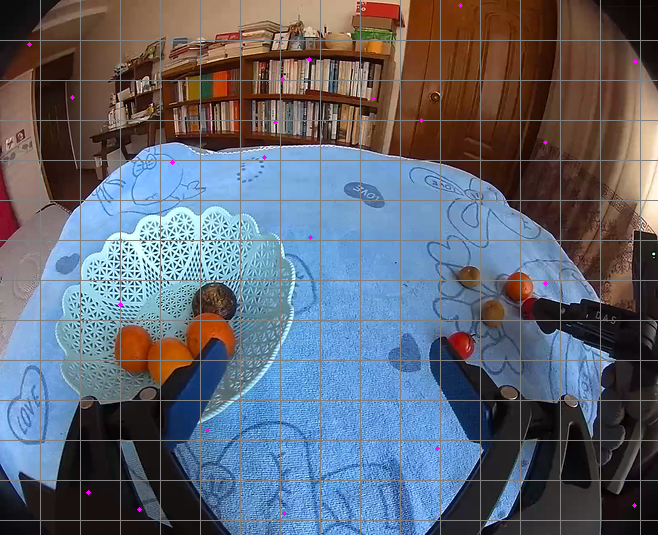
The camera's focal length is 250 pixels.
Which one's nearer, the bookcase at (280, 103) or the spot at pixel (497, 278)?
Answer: The spot at pixel (497, 278).
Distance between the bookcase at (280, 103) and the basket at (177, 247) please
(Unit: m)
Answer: 1.363 metres.
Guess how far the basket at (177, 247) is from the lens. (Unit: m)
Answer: 0.237 metres.
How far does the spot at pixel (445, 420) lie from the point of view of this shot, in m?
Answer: 0.158 metres.
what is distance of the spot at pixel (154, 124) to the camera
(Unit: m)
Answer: 1.378 metres.
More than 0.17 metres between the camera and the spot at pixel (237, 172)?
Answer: Yes.
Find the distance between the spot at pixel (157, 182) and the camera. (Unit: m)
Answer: 0.319 metres.
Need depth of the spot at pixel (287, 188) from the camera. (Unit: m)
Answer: 0.388 metres.
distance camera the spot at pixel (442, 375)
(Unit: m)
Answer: 0.094 metres.
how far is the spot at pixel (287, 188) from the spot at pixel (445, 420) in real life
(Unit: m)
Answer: 0.374 metres.
